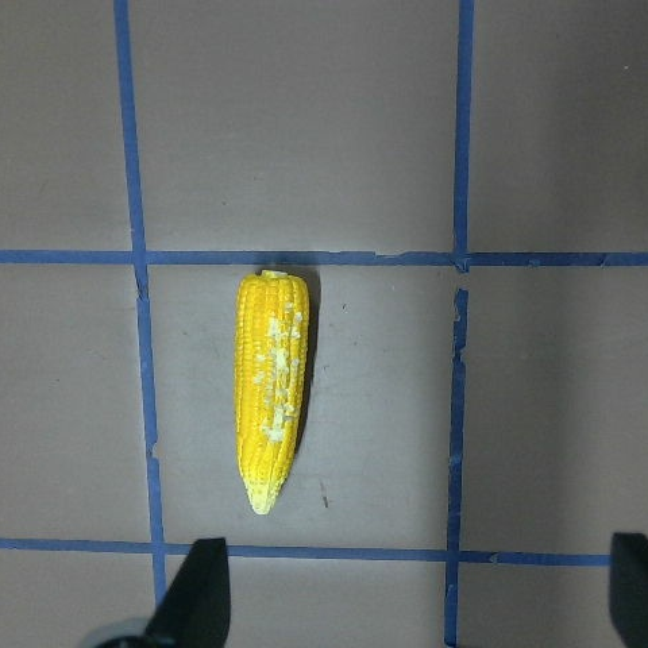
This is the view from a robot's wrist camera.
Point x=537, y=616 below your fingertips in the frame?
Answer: Yes.
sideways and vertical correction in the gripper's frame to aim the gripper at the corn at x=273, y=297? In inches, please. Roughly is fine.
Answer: It's 3 inches left and 2 inches up in the gripper's frame.
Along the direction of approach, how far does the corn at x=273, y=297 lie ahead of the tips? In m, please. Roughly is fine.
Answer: The corn at x=273, y=297: 0.27 metres.
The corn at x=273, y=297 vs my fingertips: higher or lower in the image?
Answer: In the image, the corn at x=273, y=297 appears higher than the fingertips.
